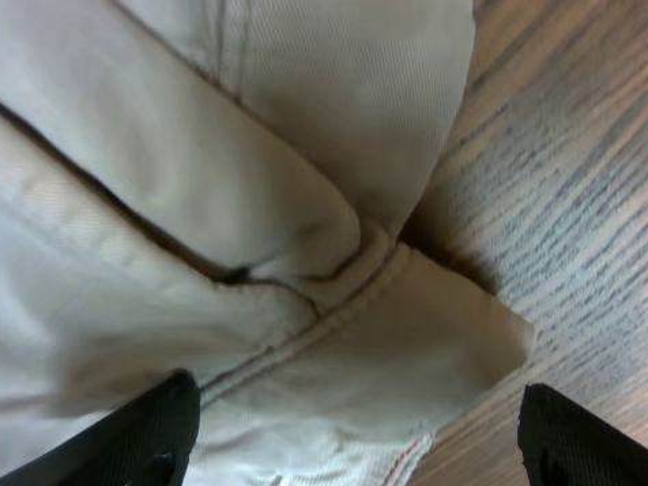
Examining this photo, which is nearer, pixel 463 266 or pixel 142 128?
pixel 142 128

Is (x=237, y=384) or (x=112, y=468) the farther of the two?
(x=237, y=384)

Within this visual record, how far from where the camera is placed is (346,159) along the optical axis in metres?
0.084

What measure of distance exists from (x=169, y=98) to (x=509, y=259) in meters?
0.081

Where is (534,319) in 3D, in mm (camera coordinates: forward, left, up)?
(110, -55, -20)

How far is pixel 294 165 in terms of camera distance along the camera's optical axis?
0.268ft

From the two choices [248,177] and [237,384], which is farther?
[237,384]

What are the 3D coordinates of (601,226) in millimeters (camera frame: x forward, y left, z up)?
(98, -65, 4)

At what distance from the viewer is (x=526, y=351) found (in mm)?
101

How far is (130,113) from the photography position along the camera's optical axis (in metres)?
0.079

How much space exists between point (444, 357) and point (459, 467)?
0.201ft

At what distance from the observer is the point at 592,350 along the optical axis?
0.368 ft

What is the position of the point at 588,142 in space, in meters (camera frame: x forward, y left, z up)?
(0.090, -0.057, 0.022)

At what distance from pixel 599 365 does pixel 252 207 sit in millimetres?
102

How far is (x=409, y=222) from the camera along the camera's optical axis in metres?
0.103

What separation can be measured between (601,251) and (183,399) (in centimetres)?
10.0

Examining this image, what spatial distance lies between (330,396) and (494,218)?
0.057m

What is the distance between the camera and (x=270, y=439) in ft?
0.378

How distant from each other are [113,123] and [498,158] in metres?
0.076

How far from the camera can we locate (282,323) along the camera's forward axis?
3.77 inches

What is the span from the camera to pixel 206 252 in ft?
0.290
